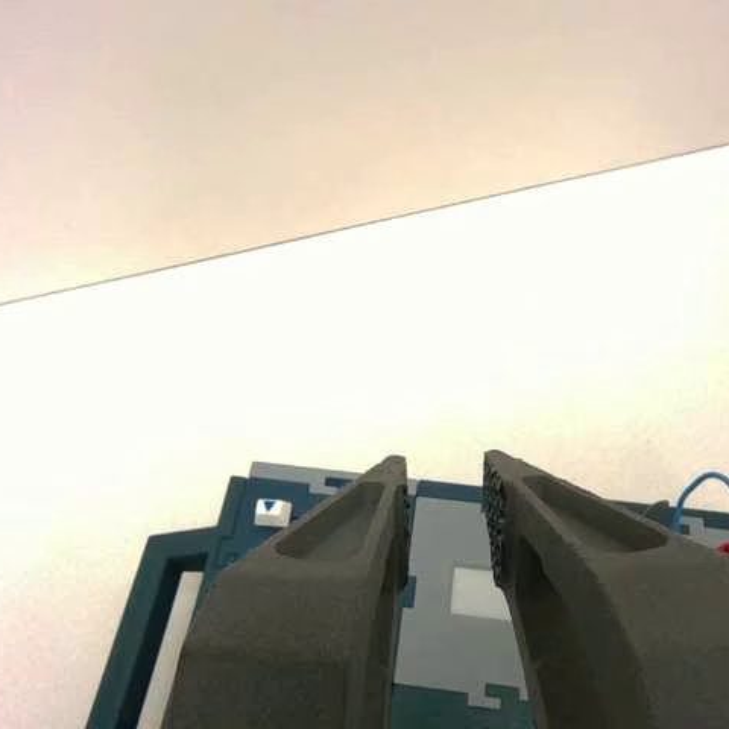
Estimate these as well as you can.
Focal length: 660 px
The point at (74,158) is 0.13 m above the table.
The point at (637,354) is 0.00 m above the table.
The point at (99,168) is 0.11 m above the table.
